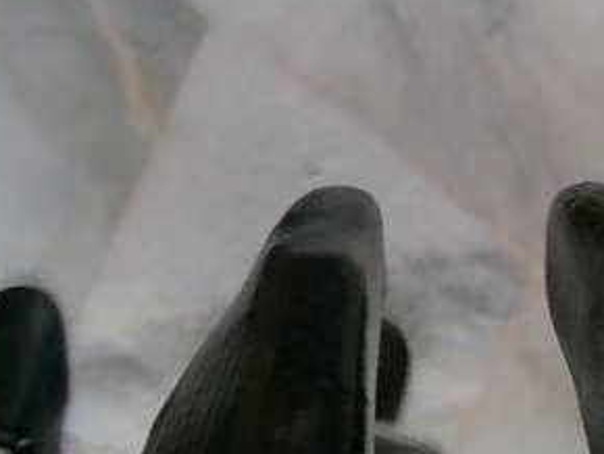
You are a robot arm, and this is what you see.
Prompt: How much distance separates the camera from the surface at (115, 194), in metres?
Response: Approx. 0.710 metres.

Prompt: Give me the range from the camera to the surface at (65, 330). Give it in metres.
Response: Approx. 0.696 metres.

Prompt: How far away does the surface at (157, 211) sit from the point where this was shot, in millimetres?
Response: Approx. 706 millimetres.

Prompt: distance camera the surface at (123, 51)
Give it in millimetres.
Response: Approx. 715 millimetres.

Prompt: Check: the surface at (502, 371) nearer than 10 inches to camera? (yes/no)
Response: No.

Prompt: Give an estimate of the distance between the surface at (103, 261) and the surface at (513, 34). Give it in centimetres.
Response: Approx. 38.8 centimetres.

